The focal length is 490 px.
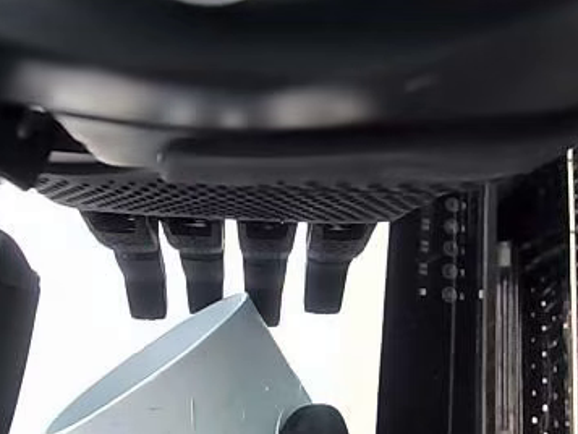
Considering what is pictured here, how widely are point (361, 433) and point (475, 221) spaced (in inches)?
9.31

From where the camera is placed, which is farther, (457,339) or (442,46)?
(457,339)

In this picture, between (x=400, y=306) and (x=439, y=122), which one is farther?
(x=400, y=306)

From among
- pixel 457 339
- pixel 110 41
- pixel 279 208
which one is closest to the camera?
pixel 110 41

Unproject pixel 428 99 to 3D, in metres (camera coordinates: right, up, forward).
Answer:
(0.015, 0.012, 0.057)

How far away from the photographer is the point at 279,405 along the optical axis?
147mm

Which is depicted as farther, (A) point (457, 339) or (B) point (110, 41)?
(A) point (457, 339)

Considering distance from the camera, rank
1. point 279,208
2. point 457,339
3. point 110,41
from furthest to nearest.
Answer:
point 457,339
point 279,208
point 110,41

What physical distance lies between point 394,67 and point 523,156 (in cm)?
2.4

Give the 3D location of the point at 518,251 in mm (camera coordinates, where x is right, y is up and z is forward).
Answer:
(258, -43, 582)

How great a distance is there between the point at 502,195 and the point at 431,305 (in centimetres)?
19.6

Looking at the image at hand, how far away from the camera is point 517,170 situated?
70 millimetres

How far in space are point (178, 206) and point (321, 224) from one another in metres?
0.041

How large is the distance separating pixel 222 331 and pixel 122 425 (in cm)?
3.9

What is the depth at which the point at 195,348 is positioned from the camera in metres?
0.135

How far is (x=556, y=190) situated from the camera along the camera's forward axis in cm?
59.2

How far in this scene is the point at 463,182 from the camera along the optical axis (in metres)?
0.071

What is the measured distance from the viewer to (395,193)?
84 millimetres

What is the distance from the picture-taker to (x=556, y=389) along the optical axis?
0.511 m

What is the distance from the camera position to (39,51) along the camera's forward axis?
4.8 centimetres

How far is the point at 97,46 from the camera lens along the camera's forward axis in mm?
48

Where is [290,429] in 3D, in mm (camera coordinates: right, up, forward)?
(1, -64, 141)

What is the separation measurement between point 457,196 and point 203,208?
45.7cm
